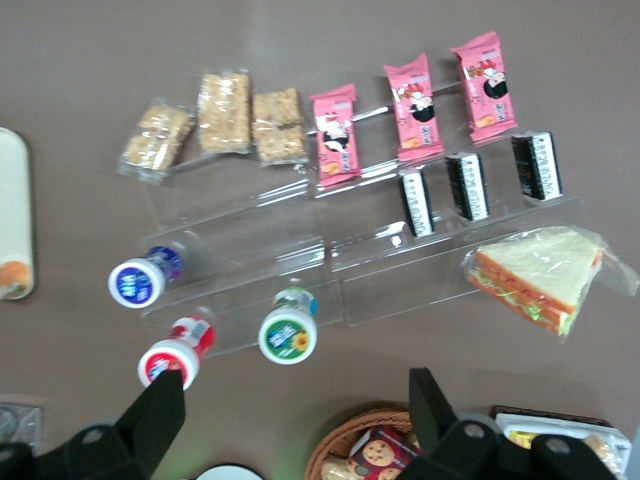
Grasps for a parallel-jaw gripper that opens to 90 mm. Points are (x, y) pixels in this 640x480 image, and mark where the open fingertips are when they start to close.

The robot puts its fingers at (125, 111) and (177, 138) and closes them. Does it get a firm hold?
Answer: No

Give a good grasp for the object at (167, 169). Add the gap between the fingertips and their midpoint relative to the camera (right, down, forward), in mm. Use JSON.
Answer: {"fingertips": [[132, 127], [186, 156]], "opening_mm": 85, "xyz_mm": [-235, -141, 547]}

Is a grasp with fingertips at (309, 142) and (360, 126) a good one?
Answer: Yes

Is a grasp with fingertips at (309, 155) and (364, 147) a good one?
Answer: Yes

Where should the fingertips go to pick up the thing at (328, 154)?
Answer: [[310, 142], [360, 138]]

